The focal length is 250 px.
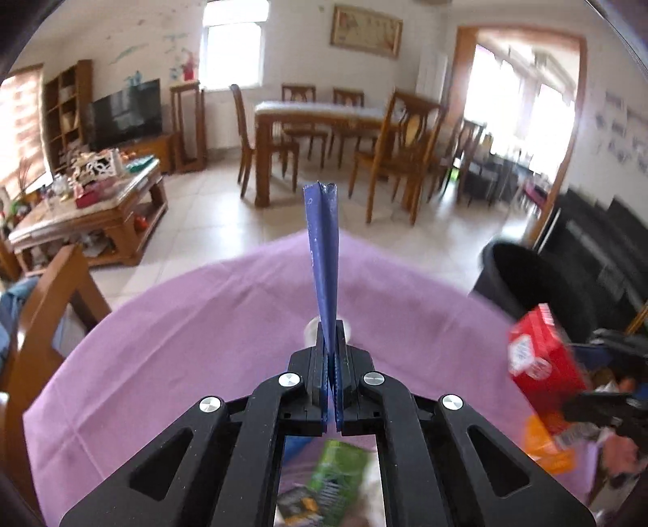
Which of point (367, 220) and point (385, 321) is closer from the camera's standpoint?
point (385, 321)

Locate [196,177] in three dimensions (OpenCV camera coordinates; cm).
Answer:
(-136.4, -100.3, 228.1)

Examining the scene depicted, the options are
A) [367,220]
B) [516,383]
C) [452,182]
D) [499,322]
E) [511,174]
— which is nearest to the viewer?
[516,383]

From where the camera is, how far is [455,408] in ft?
0.20

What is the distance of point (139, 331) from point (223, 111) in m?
3.13

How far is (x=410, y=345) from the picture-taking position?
0.23 m

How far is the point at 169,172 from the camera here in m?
2.35

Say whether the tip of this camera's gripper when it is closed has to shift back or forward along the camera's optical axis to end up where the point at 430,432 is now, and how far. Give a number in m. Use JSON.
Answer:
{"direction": "back", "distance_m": 0.067}

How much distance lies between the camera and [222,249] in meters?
1.44

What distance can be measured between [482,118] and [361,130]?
2.65 metres

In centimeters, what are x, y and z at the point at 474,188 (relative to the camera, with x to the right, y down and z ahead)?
(168.8, -93.4, 233.1)

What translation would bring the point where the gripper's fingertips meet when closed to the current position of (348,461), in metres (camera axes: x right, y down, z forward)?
(0.017, 0.096, 0.006)

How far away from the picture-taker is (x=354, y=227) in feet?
5.72

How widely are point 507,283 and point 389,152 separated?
1.52 meters

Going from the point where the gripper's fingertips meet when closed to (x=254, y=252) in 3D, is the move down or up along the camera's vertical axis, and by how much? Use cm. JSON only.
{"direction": "up", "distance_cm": 6.0}

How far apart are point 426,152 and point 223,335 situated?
178.3 cm

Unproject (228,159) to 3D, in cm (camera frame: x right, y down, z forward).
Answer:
(-118.4, -138.0, 270.4)

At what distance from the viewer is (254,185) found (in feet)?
7.09

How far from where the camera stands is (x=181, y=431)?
0.05m

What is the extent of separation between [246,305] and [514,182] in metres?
3.37

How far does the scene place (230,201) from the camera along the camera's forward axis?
1.91m

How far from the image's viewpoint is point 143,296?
0.760ft

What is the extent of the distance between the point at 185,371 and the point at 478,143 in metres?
2.84

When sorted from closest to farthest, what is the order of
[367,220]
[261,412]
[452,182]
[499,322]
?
1. [261,412]
2. [499,322]
3. [367,220]
4. [452,182]

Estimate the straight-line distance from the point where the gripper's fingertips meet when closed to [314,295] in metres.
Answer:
0.14

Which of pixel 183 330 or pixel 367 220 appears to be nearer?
pixel 183 330

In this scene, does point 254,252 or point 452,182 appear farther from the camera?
point 452,182
